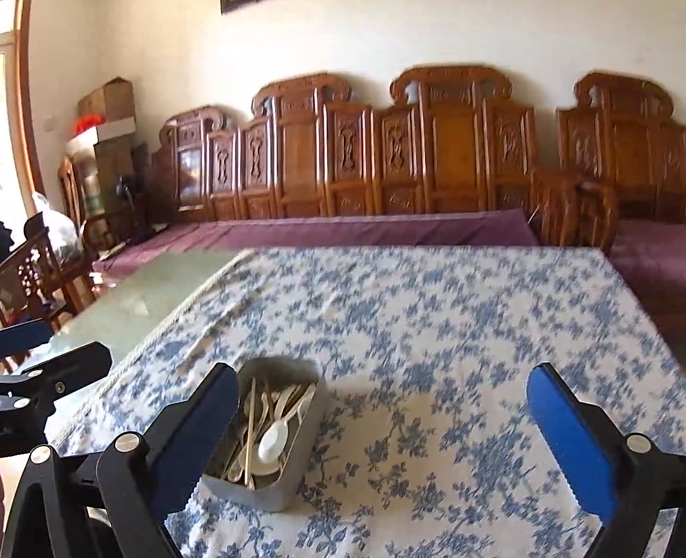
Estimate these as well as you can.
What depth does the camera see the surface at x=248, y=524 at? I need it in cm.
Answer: 32 cm
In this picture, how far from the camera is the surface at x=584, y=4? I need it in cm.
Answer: 93 cm
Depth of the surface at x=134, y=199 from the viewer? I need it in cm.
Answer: 179 cm
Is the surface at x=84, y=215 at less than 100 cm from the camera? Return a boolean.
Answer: false
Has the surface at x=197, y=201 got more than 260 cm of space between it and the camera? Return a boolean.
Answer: false
